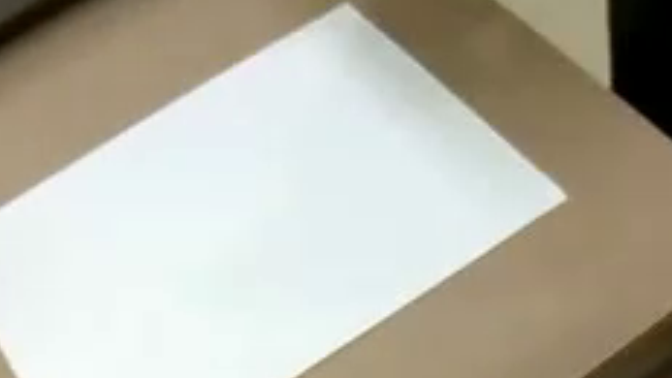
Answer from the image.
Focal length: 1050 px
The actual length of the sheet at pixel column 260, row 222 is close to 29.1 centimetres.
